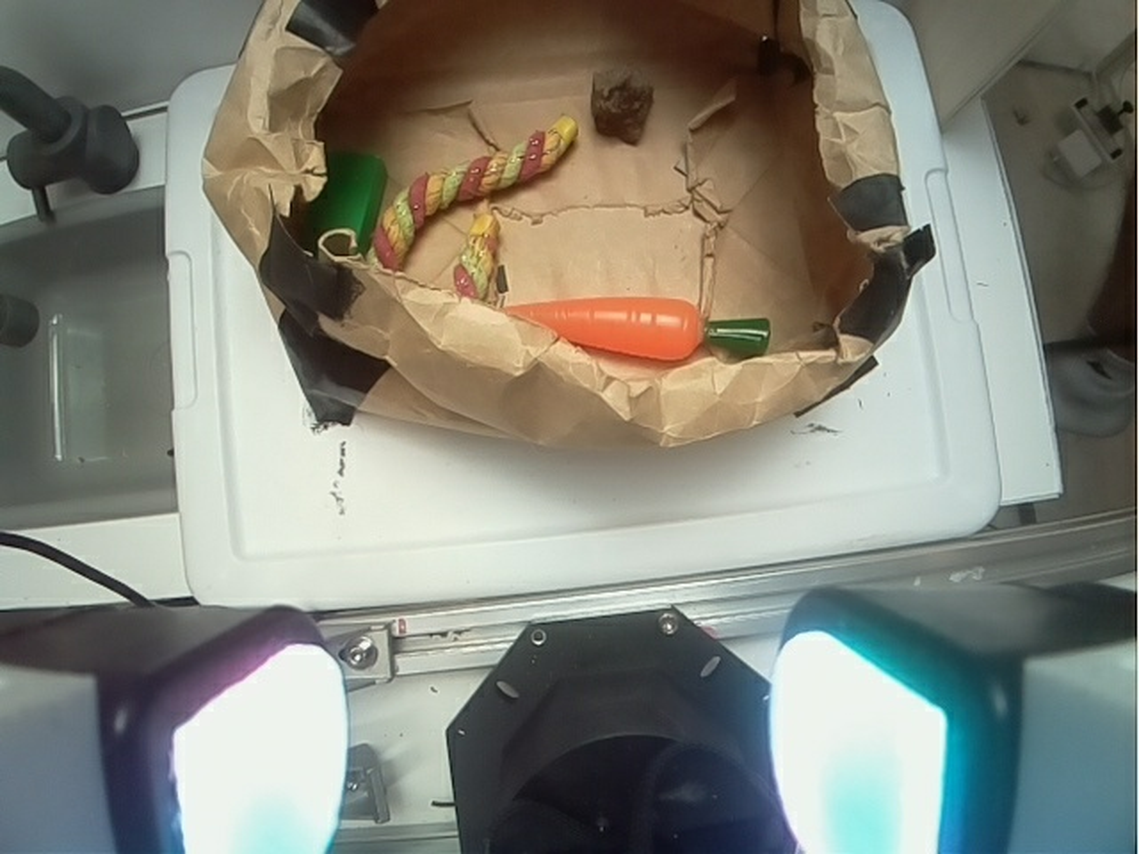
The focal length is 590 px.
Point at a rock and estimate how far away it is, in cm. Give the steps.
Location: (622, 104)
Opposite edges: (622, 70), (622, 141)
Apparent span = 141 − 70 = 71 px
Physical span ≈ 3.4 cm
Depth = focal length × physical span ÷ apparent span = 590 × 3.4 ÷ 71 = 28.3 cm
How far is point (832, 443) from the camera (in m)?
0.301
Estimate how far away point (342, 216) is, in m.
0.286
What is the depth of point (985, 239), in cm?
30.4
